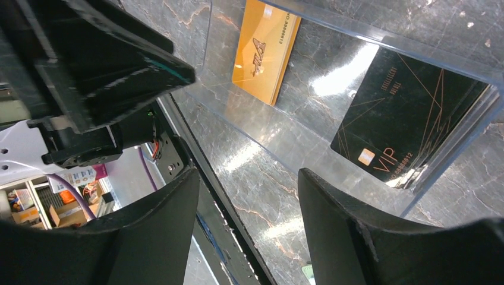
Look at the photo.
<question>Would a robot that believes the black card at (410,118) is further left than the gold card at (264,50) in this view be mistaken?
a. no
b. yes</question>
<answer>b. yes</answer>
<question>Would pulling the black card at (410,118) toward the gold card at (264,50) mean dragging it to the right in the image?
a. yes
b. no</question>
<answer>b. no</answer>
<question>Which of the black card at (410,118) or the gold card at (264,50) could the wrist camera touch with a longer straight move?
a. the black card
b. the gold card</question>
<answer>b. the gold card</answer>
